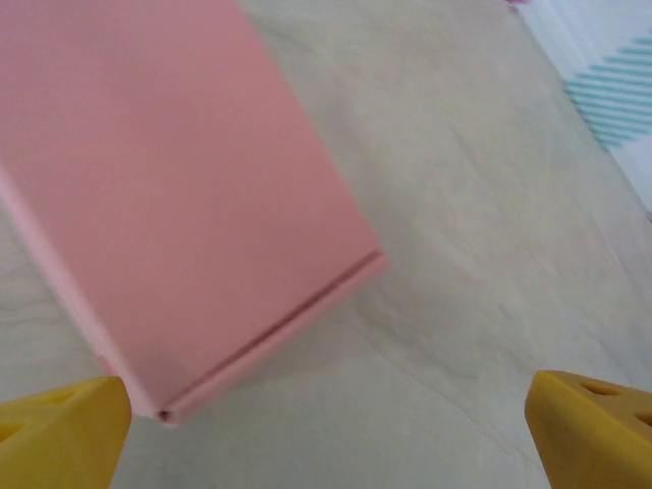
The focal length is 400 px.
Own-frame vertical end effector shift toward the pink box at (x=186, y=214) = up
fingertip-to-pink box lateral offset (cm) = 4.5 to the left
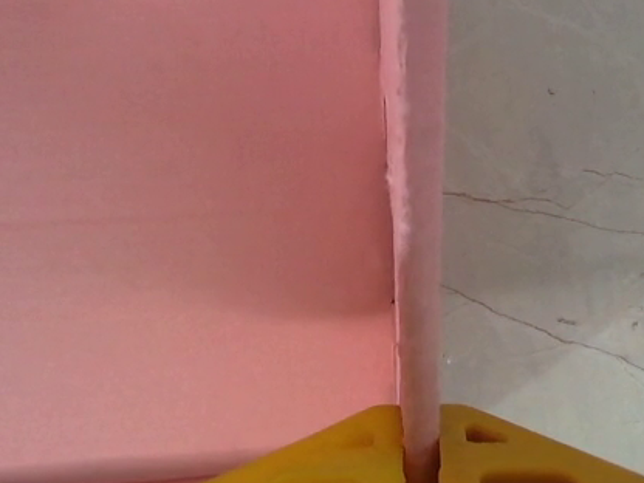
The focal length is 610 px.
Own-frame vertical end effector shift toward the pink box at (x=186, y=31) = up
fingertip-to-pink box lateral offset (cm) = 3.7 to the left
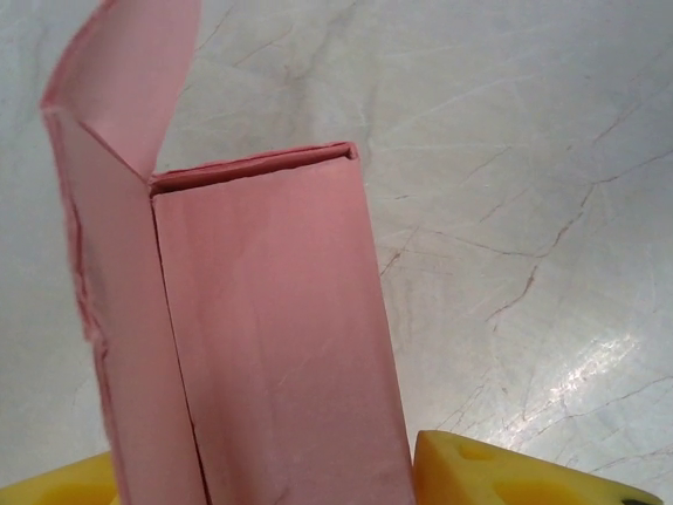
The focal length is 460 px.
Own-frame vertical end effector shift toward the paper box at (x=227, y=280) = up
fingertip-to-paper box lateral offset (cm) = 1.2 to the left
